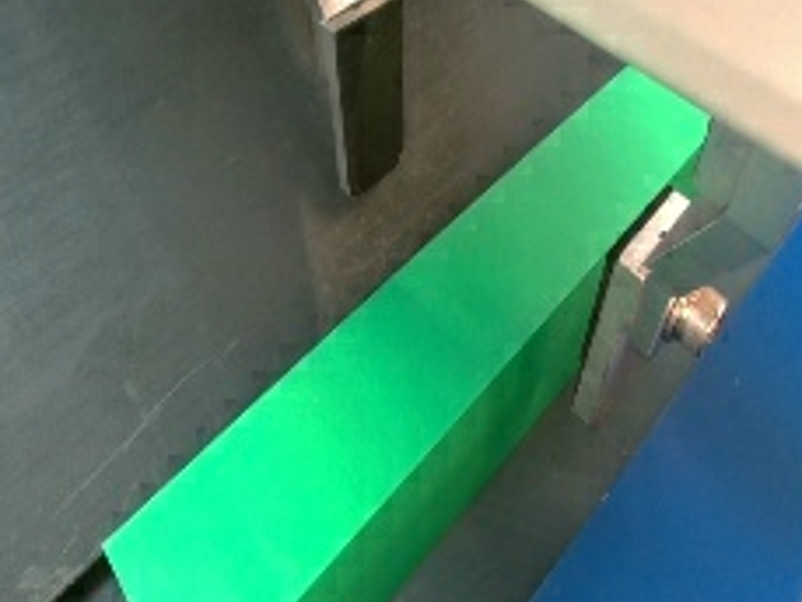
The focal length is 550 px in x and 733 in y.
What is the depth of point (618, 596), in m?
0.105
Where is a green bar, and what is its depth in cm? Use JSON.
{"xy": [267, 558], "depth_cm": 11.1}
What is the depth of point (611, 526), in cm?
11.2
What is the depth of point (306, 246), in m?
0.167
